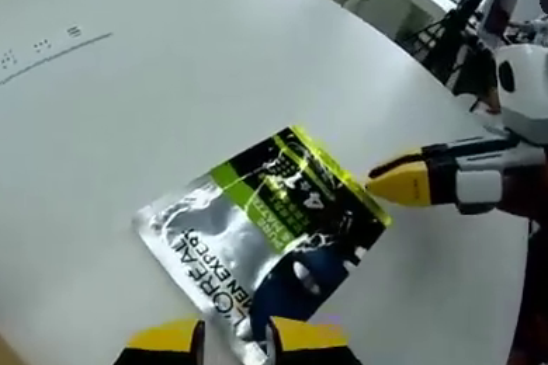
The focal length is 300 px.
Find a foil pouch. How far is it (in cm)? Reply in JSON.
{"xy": [263, 235], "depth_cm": 19.7}
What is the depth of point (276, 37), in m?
0.34
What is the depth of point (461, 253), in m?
0.24
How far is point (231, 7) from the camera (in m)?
0.37
